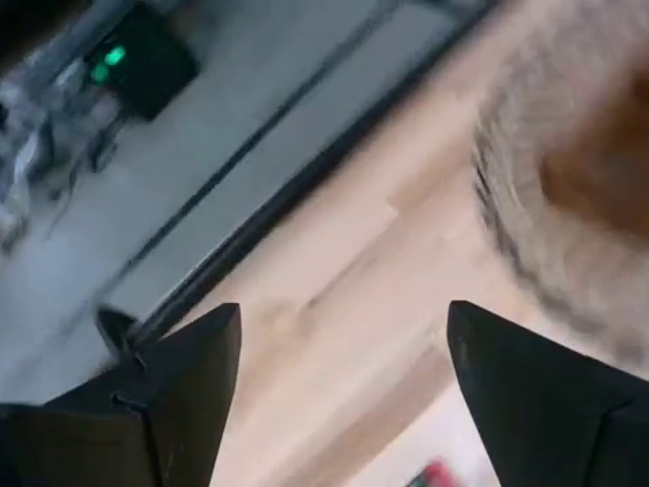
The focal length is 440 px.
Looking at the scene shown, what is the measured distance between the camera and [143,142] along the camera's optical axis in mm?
2513

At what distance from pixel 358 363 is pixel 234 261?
174 mm

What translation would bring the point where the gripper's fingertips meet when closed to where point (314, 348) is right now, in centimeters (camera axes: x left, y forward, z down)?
(1.4, 24.6, 6.5)

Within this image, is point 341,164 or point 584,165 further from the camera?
point 341,164

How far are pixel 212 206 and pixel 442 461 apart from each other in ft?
5.800

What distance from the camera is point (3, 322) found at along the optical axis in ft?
7.631

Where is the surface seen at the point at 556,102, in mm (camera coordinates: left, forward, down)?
(-182, 350, -111)

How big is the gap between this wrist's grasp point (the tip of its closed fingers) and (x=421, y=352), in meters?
0.221

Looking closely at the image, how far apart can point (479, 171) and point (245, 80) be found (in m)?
2.165

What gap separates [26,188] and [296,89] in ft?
6.650

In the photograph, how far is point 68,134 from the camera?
9.296 feet

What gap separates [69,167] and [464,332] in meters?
3.196

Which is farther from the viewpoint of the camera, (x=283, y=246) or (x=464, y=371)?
(x=283, y=246)

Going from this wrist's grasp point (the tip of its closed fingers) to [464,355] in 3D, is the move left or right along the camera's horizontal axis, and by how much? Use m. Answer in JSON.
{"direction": "right", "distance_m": 0.025}

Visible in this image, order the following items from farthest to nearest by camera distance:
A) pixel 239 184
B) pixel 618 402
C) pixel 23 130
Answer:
pixel 23 130, pixel 239 184, pixel 618 402

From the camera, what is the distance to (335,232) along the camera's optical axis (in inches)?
15.83

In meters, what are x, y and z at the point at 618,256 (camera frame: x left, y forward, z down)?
(-0.183, 0.278, 0.008)

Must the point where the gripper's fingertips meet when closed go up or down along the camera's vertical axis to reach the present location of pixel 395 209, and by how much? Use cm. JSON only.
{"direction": "up", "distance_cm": 5.0}

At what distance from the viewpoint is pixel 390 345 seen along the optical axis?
327 mm

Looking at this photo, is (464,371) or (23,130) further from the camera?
(23,130)

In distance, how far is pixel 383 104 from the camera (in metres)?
0.436

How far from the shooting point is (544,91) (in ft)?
1.179

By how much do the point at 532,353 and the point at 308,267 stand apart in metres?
0.325

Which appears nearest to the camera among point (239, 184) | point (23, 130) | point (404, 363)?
point (404, 363)

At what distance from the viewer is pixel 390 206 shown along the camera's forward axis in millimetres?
388

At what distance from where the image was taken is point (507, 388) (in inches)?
3.19

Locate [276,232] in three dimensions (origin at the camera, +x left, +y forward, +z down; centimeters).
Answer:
(4.8, 43.8, -1.1)
